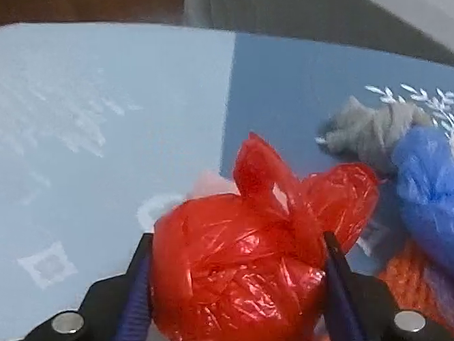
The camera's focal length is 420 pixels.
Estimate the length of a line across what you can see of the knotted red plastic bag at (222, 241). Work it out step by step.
True span ≈ 4.7 cm
Endpoints: (164, 214), (323, 287)
Apparent span = √((323 - 164)² + (287 - 214)²) = 175 px
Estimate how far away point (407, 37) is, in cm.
74.4
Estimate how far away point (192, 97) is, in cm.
30.9
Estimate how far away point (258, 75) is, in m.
0.345
